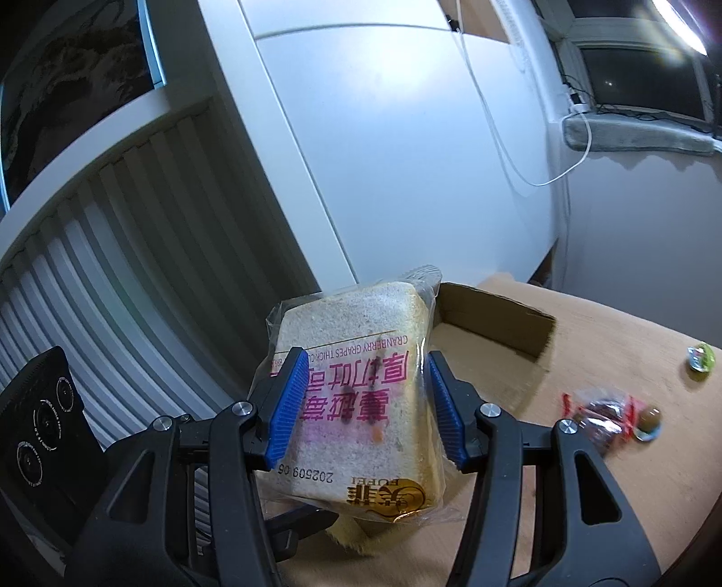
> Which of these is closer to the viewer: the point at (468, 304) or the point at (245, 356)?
The point at (468, 304).
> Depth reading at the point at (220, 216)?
30.9 cm.
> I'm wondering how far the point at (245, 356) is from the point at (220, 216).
20.0 cm.
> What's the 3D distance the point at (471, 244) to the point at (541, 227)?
30.7 cm.
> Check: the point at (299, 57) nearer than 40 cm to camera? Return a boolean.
True
